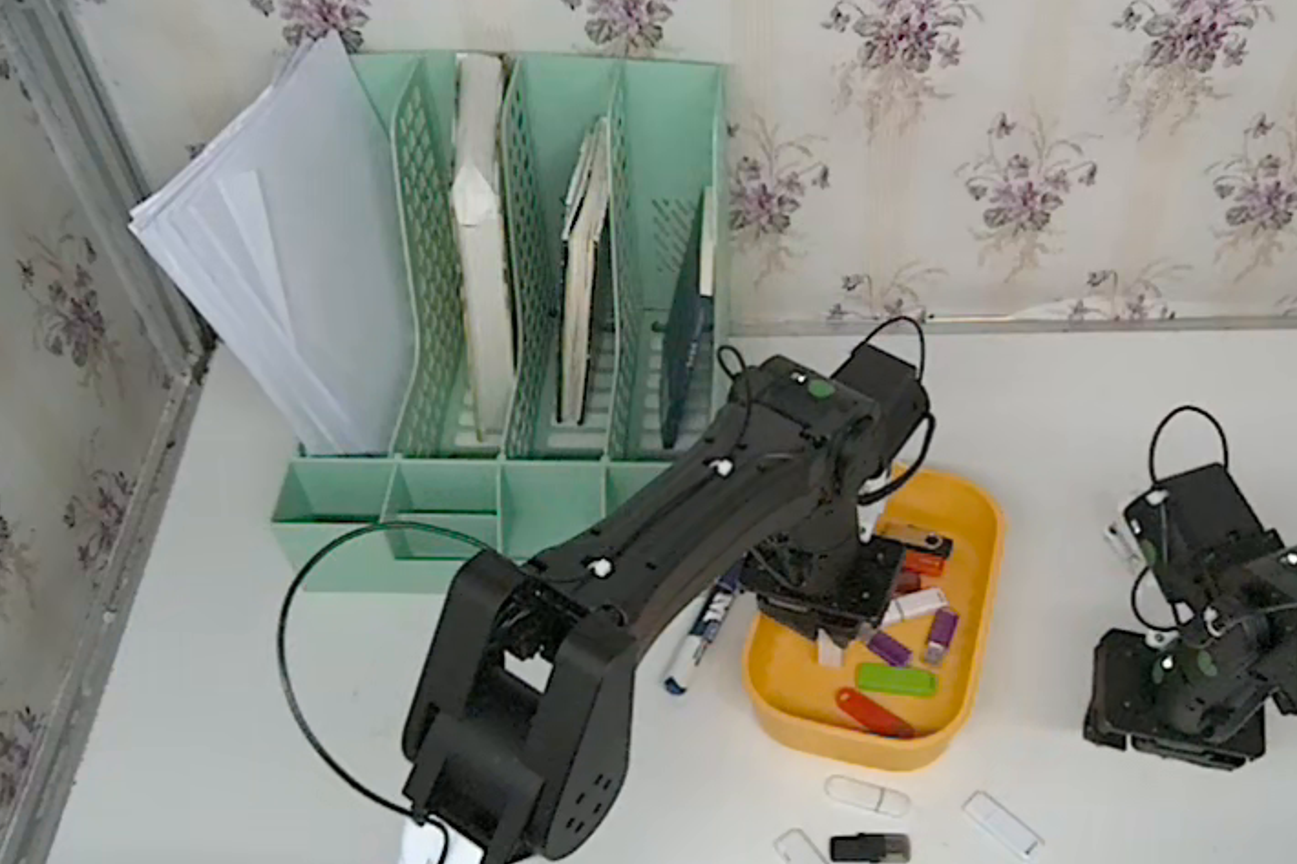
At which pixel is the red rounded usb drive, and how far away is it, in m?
(850, 700), 0.984 m
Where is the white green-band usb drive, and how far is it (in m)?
(885, 799), 0.932 m
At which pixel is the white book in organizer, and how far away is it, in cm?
(483, 183), 94.5 cm
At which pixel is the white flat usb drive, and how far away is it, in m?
(1007, 835), 0.921 m
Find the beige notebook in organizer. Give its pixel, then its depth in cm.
(590, 190), 103.0 cm
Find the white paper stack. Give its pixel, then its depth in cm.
(289, 231), 96.5 cm
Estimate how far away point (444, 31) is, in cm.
104.4
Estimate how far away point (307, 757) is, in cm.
54.4
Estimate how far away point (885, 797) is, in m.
0.933
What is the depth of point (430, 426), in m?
1.116
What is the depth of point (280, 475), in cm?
101.1
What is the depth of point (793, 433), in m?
0.719
